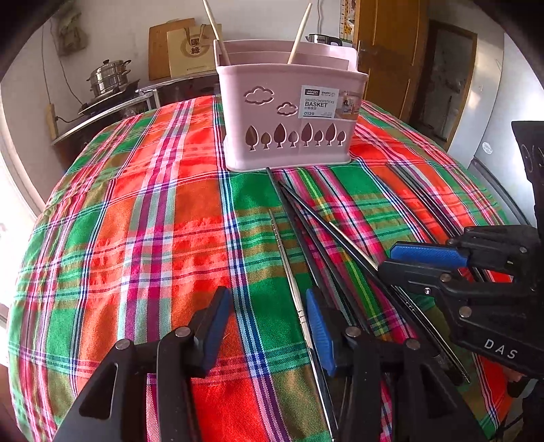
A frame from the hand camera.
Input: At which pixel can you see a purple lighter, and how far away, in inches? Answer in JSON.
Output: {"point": null, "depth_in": null}
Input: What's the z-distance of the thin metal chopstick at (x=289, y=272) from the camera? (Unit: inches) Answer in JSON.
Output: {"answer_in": 5.3}
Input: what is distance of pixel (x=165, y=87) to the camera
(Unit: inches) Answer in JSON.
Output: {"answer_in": 30.8}
